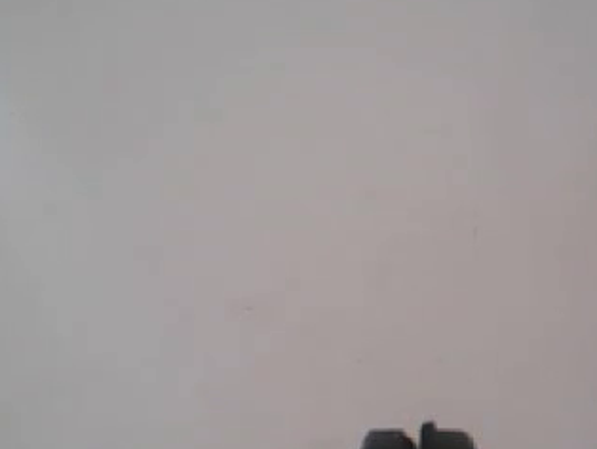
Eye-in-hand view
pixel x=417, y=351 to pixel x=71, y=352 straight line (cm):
11.6
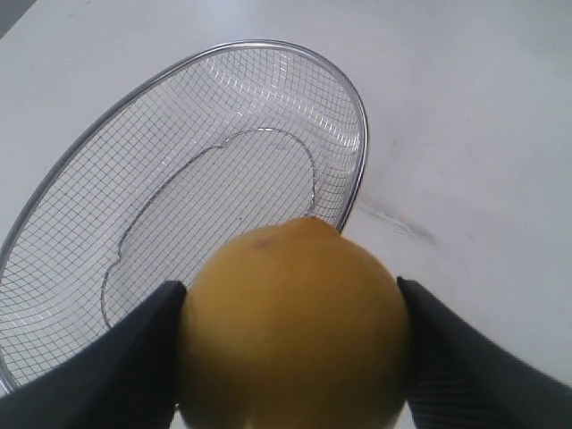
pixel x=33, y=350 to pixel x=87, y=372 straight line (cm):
27.2
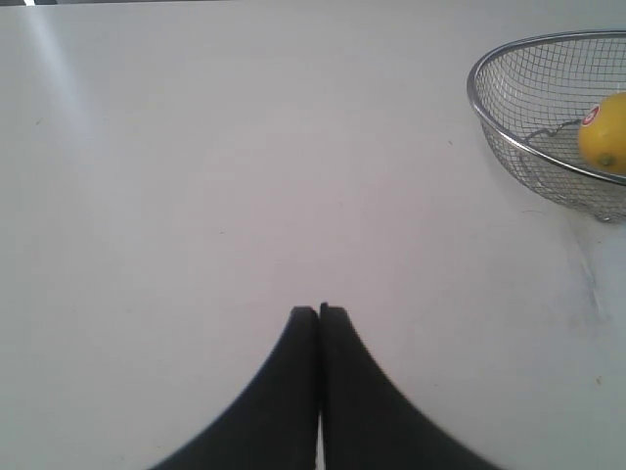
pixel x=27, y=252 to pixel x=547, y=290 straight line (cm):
31.9
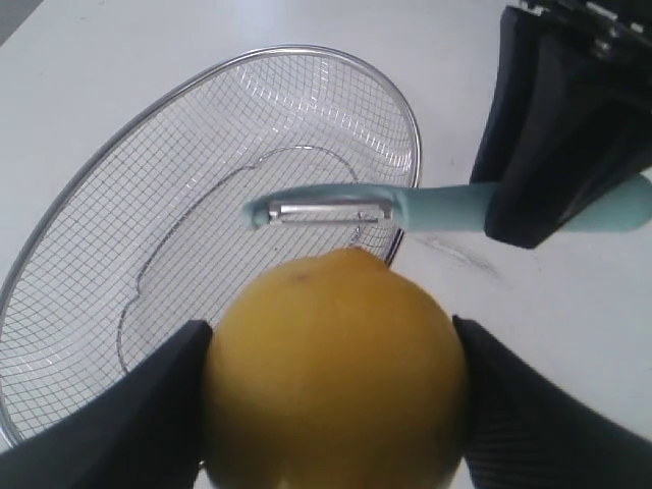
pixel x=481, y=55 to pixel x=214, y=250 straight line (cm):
25.8
